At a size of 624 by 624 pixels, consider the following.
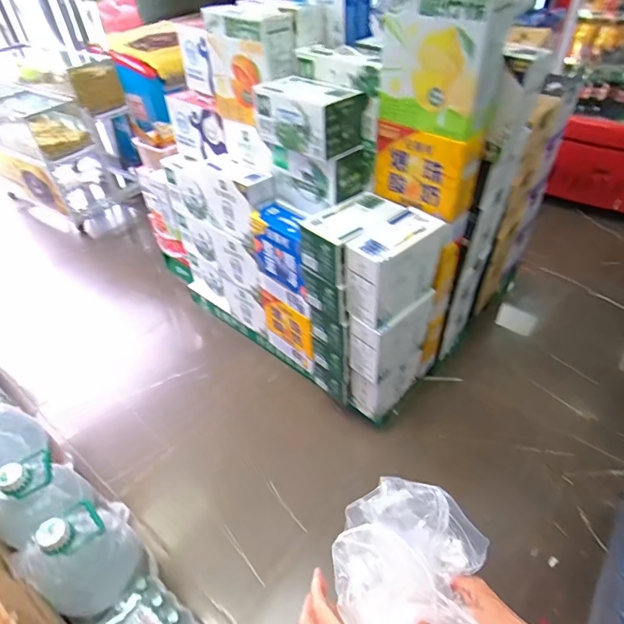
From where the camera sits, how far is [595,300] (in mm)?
1966

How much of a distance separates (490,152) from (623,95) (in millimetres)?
1542

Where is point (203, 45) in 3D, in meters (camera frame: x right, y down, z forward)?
(-0.358, -0.878, 1.387)

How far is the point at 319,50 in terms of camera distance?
1149 mm

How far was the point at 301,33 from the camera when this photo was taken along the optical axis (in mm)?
1159

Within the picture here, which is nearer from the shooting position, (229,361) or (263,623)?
(263,623)

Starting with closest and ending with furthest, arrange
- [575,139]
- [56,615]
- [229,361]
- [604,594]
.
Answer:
1. [56,615]
2. [604,594]
3. [229,361]
4. [575,139]

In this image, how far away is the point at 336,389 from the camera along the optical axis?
1.49 metres

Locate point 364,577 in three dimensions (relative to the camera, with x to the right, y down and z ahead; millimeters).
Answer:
(53, 267, 419)

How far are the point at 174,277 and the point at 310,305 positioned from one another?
1.23m

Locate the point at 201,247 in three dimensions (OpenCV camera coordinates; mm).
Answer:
(-468, -274, 1775)

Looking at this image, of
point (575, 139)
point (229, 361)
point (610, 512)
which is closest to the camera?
point (610, 512)

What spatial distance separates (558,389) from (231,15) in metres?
1.93

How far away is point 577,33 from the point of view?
196.2 cm

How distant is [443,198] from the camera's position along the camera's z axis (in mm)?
1116

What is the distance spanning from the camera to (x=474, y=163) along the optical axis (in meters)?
1.06

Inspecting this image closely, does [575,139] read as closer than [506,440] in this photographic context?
No

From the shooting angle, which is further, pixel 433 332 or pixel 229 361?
pixel 229 361

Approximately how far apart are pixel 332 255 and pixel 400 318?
0.963 feet

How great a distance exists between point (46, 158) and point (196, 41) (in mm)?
1176

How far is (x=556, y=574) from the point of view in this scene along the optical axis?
125.5cm

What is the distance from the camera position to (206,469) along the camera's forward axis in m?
1.51

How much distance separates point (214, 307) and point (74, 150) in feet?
3.98
